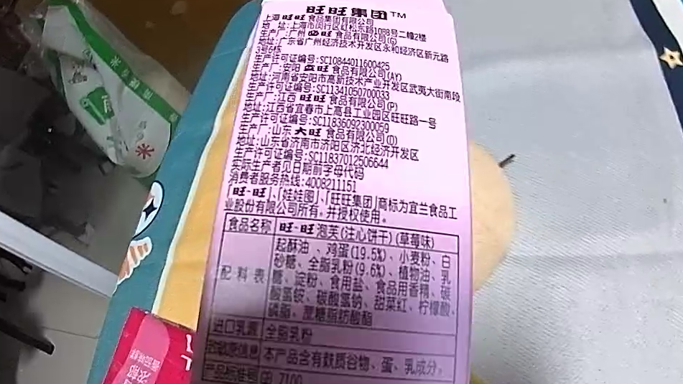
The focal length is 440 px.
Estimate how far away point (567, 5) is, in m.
0.244
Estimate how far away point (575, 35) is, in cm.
23.2
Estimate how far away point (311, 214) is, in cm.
8.2
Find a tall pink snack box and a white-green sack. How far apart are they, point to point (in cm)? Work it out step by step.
Tall pink snack box: at (336, 298), depth ~ 7.8 cm
White-green sack: at (99, 97), depth ~ 94.1 cm
Difference in the image plane ~ 65.0 cm
Depth difference = 94.1 - 7.8 = 86.3 cm
Distance = sqrt(difference in the image plane**2 + depth difference**2) = sqrt(65.0**2 + 86.3**2) = 108.0 cm
